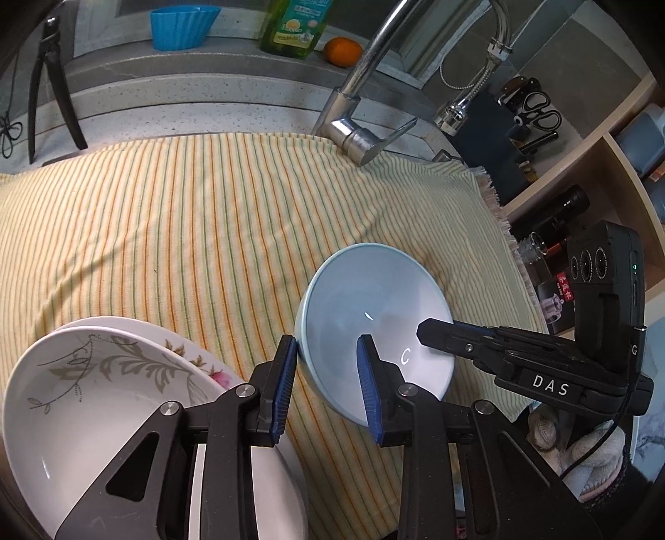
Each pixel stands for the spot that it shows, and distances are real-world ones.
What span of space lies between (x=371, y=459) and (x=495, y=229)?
0.413 meters

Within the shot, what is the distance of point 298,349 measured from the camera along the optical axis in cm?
11.9

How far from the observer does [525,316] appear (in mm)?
335

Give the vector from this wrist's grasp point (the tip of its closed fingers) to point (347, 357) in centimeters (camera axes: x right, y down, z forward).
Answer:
(1.2, 1.2, 1.4)

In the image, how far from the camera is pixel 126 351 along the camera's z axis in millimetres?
91

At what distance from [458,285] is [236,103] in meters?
0.423

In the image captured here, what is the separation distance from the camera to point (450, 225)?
0.327 m

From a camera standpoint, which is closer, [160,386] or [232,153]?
[160,386]

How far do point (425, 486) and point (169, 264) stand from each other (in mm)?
187

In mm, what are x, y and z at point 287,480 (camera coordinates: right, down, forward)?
(-19, 98, 92)

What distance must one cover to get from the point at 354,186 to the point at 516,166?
1.320 feet

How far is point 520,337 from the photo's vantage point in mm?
147

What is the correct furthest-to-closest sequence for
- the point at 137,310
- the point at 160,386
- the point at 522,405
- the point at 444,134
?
1. the point at 444,134
2. the point at 522,405
3. the point at 137,310
4. the point at 160,386

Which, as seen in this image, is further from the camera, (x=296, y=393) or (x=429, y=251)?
(x=429, y=251)

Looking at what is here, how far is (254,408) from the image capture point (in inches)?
2.91

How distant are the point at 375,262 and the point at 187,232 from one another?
141 millimetres

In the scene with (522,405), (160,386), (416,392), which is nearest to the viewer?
(416,392)

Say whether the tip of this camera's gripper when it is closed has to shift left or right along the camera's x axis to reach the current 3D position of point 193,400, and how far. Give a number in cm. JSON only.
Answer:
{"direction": "left", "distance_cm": 6.6}

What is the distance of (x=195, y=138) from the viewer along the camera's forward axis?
0.222 metres

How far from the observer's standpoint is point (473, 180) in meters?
0.421

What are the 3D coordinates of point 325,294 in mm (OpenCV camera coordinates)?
(-2, 10, 144)

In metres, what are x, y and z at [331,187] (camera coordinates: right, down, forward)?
(0.004, -0.093, 0.258)

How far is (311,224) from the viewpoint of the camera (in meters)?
0.227

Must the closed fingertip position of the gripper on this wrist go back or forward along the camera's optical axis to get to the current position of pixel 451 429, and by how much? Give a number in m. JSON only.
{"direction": "back", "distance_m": 0.067}

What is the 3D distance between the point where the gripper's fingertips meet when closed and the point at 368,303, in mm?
48

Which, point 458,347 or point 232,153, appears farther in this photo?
point 232,153

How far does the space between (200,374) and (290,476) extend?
0.065 metres
